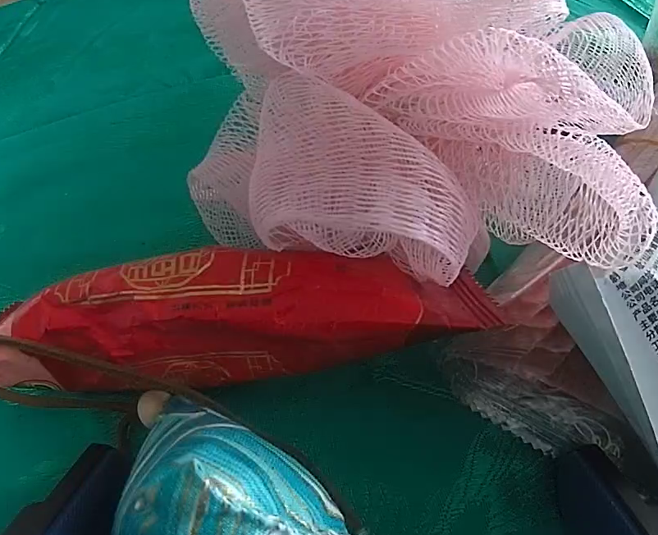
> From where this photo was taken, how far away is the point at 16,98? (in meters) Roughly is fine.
Around 0.23 meters.
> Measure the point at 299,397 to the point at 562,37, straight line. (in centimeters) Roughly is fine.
Around 10 centimeters.
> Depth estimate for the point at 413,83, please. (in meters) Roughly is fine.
Around 0.08 meters.
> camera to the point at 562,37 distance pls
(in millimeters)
Around 87 millimeters.
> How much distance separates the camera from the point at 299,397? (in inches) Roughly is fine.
Around 5 inches.
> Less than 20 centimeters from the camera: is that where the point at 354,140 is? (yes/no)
Yes.
